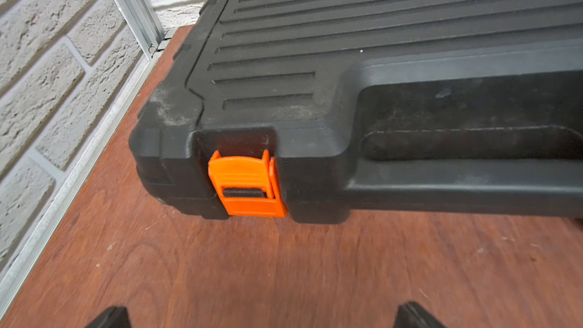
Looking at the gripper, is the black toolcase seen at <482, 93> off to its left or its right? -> My answer: right.
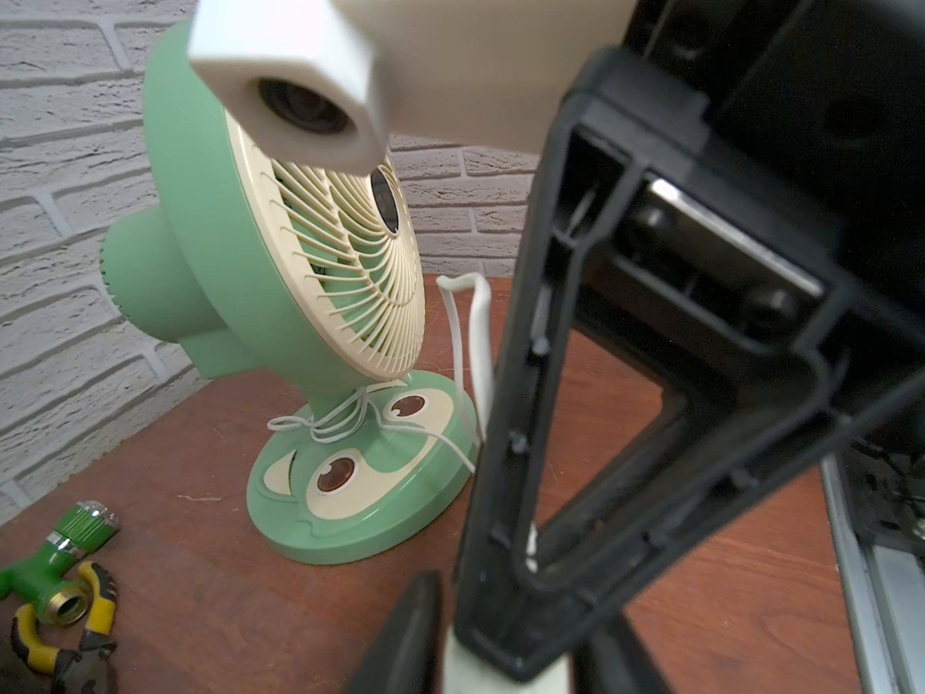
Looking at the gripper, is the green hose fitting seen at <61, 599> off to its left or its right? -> My answer: left.
